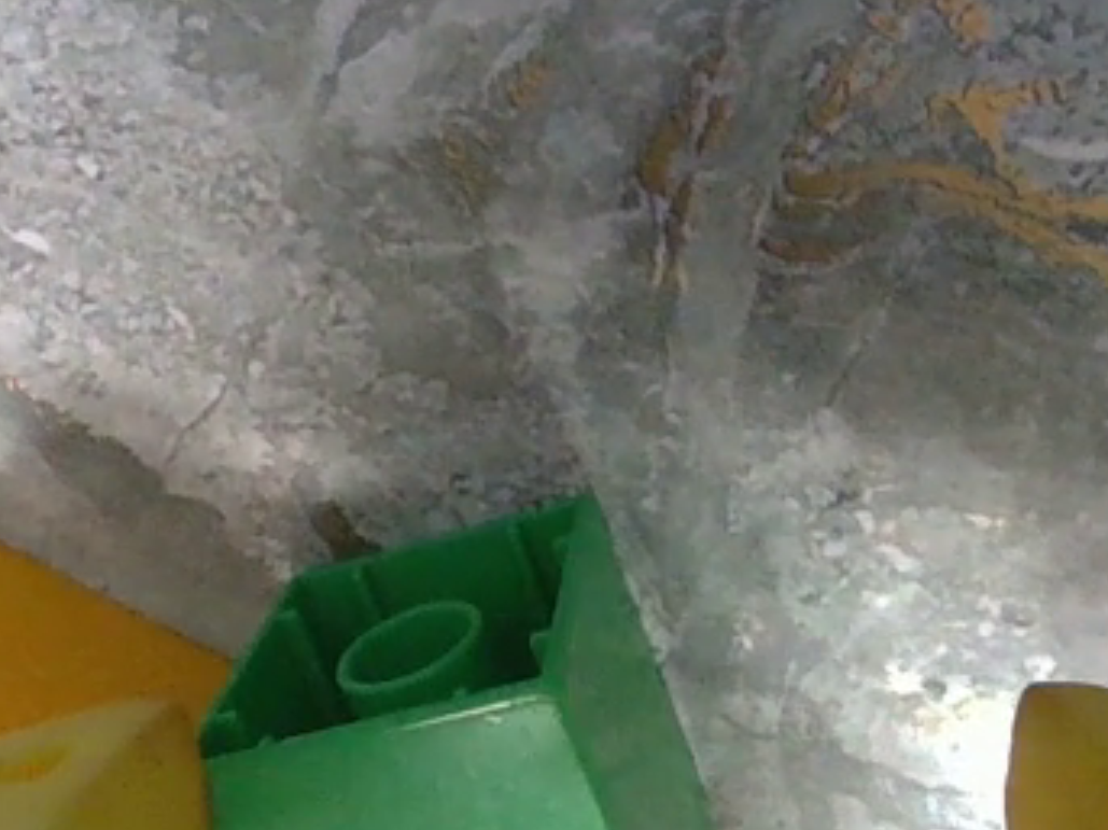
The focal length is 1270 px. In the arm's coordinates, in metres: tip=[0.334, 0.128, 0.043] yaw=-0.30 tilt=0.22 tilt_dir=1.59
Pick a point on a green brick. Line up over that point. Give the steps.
Green brick: at (447, 792)
Going straight down, the gripper lands at: (606, 753)
Gap right in the image: about -0.011 m
Gap up in the image: about -0.001 m
Image right, in the arm's axes = (cos(yaw), sin(yaw)) = (cos(-0.30), sin(-0.30)) = (0.955, -0.296)
Image up, in the arm's axes = (-sin(yaw), cos(yaw)) = (0.296, 0.955)
Move = gap right * image right + gap up * image up = -0.011 * (0.955, -0.296) + (-0.001) * (0.296, 0.955) = (-0.011, 0.002) m
Target = tip + move = (0.334, 0.128) + (-0.011, 0.002) = (0.323, 0.130) m
Distance to move = sqrt((-0.011)^2 + 0.002^2) = 0.011 m
Lined up before the move (within 0.02 m)? 0.011 < 0.02, so yes
